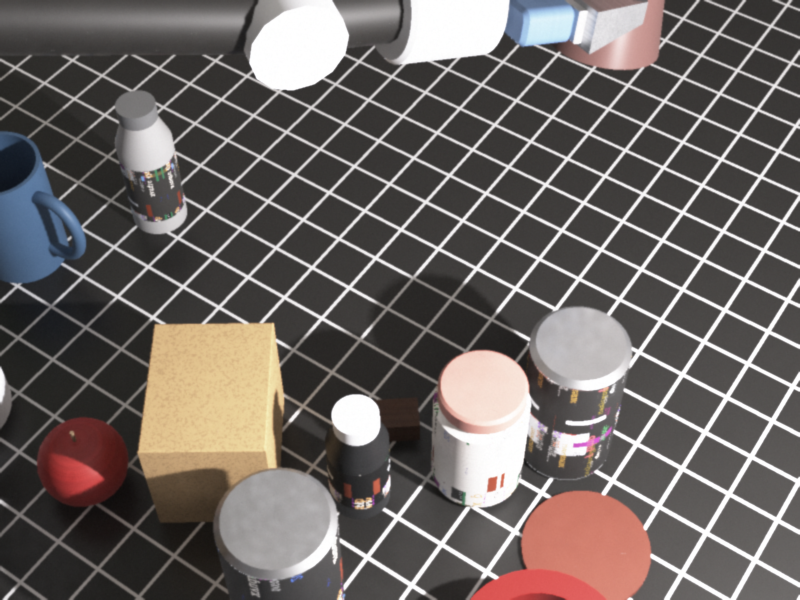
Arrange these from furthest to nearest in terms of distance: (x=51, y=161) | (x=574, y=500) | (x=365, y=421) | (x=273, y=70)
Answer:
(x=51, y=161)
(x=574, y=500)
(x=365, y=421)
(x=273, y=70)

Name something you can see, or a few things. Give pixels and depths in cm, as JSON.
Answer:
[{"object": "can", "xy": [574, 390], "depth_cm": 80.8}, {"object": "coaster", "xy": [589, 542], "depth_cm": 86.7}]

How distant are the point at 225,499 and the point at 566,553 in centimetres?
24.1

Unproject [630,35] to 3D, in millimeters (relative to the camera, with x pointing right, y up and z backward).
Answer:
(153, 176, -852)

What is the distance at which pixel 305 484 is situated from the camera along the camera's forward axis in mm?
775

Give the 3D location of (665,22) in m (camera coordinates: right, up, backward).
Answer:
(0.247, 0.258, -1.196)

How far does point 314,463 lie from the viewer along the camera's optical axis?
0.910 metres

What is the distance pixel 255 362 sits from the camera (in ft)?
2.782

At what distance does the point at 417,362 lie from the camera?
3.158ft

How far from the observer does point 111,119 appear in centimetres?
112.1

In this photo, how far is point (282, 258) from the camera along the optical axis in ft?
3.362

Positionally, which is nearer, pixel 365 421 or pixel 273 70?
pixel 273 70

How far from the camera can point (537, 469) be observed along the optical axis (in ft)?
2.948

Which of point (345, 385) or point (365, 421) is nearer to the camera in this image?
point (365, 421)

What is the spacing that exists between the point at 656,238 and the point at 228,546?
18.18 inches

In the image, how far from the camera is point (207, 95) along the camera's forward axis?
1139 millimetres

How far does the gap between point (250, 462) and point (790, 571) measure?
36.7cm
